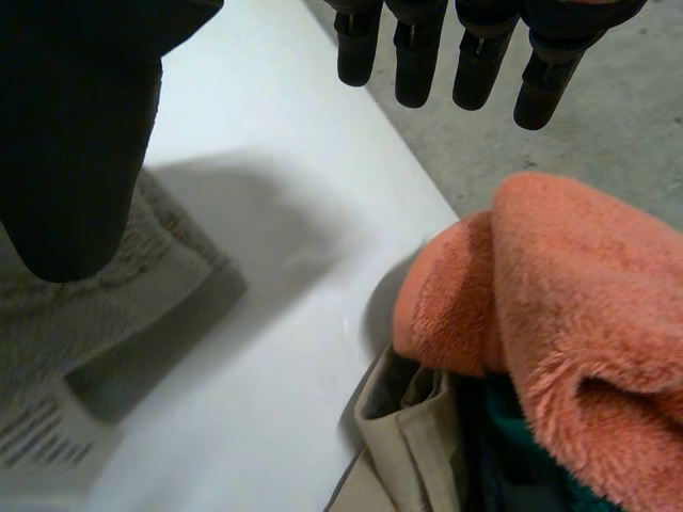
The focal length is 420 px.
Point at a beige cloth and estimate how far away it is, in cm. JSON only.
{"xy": [409, 469], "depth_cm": 16.4}
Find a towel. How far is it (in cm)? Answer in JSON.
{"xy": [56, 325], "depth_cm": 12.1}
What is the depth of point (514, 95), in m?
0.494
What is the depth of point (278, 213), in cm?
23.7
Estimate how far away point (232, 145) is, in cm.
23.9
